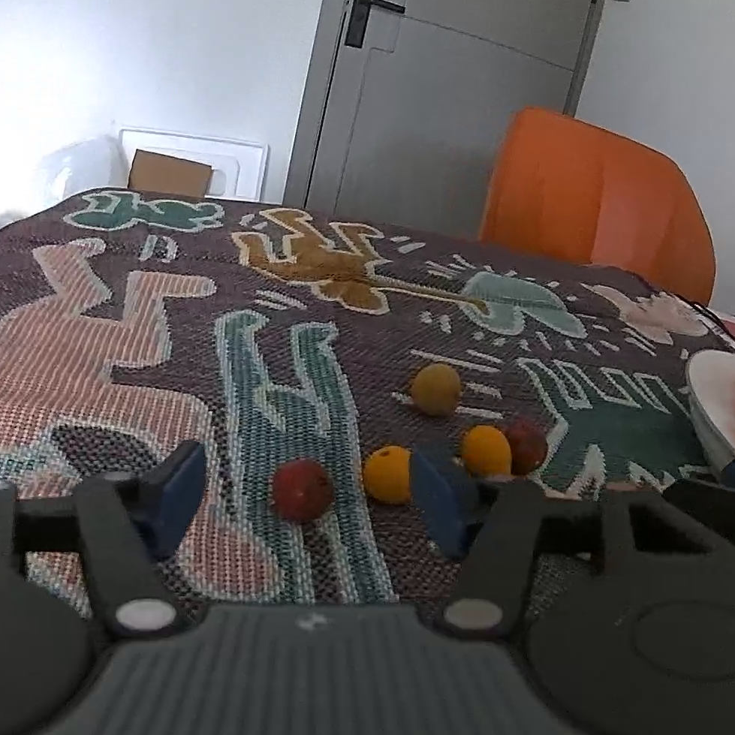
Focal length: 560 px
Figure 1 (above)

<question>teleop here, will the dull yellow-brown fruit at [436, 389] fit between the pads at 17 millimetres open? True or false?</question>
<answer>False.</answer>
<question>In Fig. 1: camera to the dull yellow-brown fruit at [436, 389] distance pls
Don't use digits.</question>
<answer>Two hundred seventy-four millimetres.</answer>
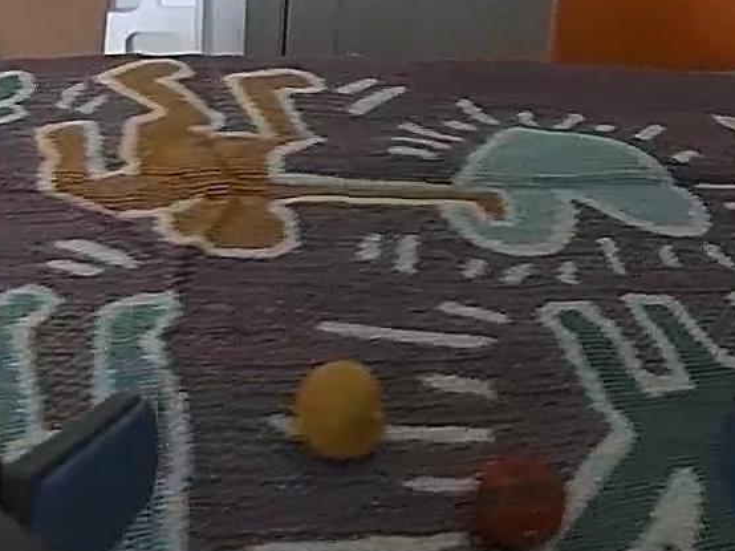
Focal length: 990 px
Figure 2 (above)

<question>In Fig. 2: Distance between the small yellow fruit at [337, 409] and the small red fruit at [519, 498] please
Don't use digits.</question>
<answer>Fifty-five millimetres.</answer>
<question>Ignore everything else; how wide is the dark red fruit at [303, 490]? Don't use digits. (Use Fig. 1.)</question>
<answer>Twenty-four millimetres.</answer>
